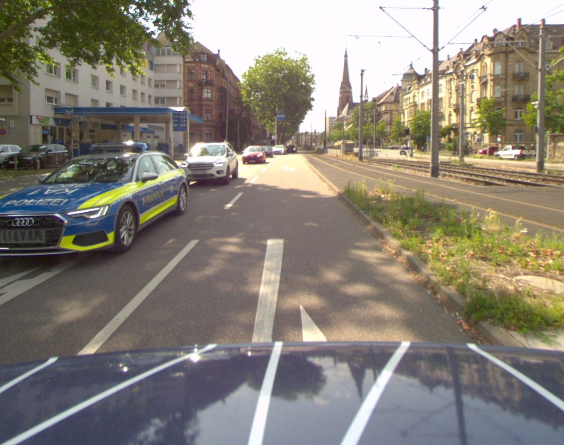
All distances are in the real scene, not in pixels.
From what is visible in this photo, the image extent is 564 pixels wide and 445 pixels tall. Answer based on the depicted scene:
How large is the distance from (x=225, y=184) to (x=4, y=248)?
10.0 m

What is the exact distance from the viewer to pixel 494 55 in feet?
184

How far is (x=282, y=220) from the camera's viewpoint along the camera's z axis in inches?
328

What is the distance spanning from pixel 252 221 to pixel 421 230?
345cm

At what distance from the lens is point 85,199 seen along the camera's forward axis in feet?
17.6

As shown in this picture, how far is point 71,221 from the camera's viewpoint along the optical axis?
188 inches

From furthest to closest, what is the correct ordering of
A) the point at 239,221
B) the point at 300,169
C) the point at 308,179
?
the point at 300,169 → the point at 308,179 → the point at 239,221

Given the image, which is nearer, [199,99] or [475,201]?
[475,201]

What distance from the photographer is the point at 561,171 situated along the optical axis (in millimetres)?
18511

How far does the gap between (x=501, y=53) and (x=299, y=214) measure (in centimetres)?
6307

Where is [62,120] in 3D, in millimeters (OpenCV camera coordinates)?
(-21884, -10115, 35914)

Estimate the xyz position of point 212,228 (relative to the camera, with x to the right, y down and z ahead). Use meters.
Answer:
(-1.41, 0.09, 7.68)

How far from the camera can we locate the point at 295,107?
6815cm

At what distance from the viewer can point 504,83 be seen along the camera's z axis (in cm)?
5596

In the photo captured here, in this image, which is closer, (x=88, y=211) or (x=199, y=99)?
(x=88, y=211)

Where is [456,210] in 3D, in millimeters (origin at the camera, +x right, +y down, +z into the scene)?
(3854, -287, 8444)

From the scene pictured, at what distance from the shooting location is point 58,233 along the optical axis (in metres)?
4.75

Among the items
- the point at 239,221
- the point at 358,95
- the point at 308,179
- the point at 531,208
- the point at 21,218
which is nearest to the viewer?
the point at 21,218

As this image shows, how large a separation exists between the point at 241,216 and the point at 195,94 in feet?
194

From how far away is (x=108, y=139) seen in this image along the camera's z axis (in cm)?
4608

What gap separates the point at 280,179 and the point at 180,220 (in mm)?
9131

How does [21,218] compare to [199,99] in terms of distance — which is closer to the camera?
[21,218]

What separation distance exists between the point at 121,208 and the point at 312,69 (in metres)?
75.0
